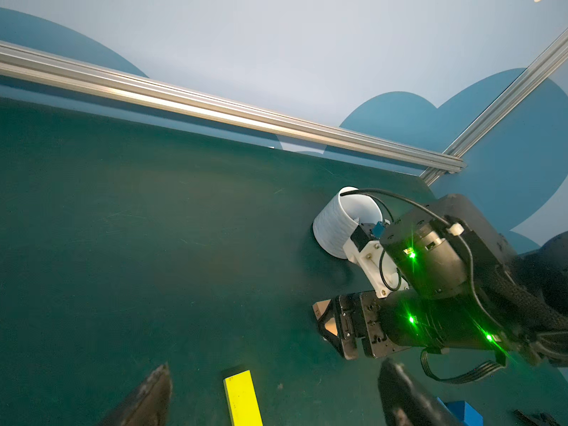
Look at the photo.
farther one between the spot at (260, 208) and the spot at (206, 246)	the spot at (260, 208)
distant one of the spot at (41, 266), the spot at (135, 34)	the spot at (135, 34)
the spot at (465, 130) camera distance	28.4 inches
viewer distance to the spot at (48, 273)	10.1 inches
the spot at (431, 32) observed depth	19.8 inches
